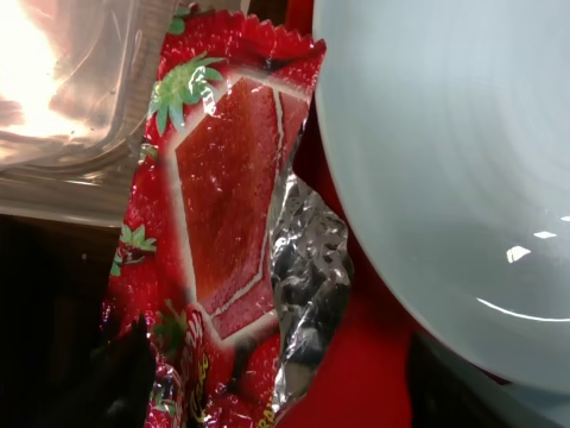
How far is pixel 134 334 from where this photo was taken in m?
0.088

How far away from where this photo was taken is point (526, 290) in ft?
0.405

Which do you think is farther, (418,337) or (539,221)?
(539,221)

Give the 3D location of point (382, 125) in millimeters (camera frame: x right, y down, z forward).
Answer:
(28, -25, 110)

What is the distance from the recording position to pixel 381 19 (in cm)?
10.5

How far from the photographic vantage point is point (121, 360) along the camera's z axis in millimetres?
78

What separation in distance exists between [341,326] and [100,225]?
0.252 ft

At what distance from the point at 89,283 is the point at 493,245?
121 mm

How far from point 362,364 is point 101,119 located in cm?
10.5

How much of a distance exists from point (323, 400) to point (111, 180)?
9.3 centimetres

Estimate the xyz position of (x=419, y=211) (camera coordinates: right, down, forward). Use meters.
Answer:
(0.040, -0.001, 0.115)

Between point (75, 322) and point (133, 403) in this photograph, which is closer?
point (133, 403)

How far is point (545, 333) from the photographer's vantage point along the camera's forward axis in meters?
0.124

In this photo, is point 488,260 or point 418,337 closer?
point 418,337

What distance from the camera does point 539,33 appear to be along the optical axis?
0.379ft

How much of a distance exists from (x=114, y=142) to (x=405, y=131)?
0.081m

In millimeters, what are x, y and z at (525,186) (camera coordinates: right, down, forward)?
(76, -9, 121)

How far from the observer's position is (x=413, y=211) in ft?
0.376

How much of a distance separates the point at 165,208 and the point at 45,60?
1.95 inches

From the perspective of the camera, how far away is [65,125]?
9.8cm

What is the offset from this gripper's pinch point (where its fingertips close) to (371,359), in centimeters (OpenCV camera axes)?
(3.0, 1.3, 2.9)

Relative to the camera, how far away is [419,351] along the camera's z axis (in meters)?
0.086

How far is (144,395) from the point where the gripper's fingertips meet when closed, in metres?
0.033

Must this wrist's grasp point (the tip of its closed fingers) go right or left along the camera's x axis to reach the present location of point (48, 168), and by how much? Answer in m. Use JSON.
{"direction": "left", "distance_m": 0.060}
